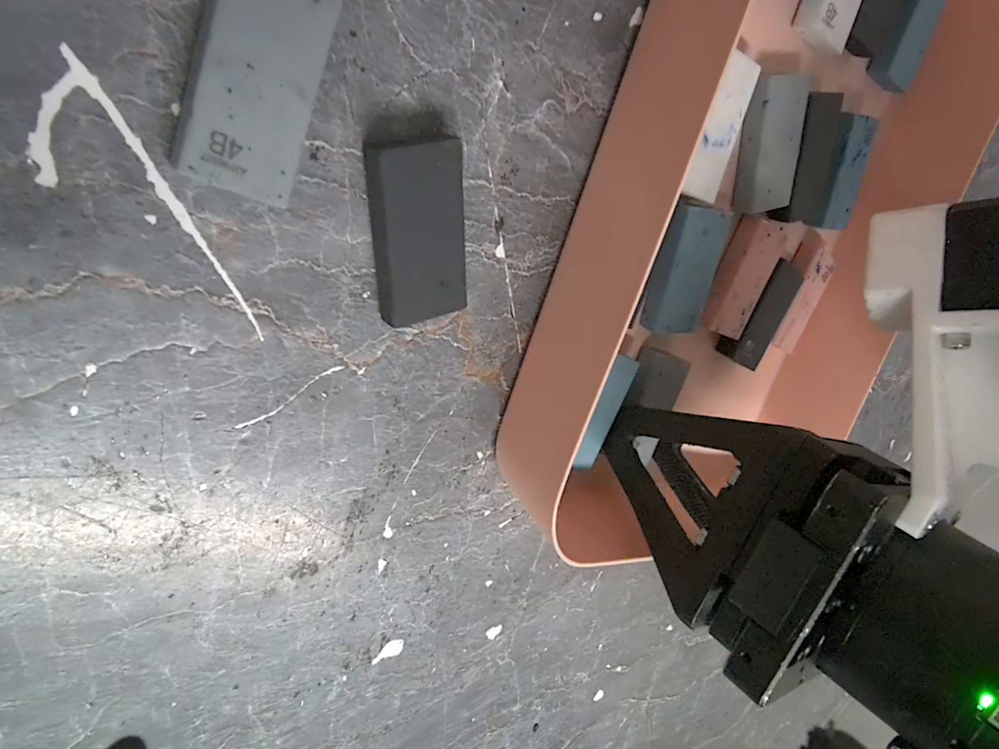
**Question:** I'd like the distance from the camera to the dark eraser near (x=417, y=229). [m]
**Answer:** Around 0.175 m.

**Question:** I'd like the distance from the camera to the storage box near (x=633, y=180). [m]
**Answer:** Around 0.192 m.

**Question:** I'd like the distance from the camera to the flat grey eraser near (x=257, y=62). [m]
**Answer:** Around 0.136 m.

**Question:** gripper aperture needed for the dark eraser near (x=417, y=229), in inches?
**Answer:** I'd put it at 1.0 in.

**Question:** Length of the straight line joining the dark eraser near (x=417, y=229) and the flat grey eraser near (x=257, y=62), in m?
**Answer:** The distance is about 0.053 m.

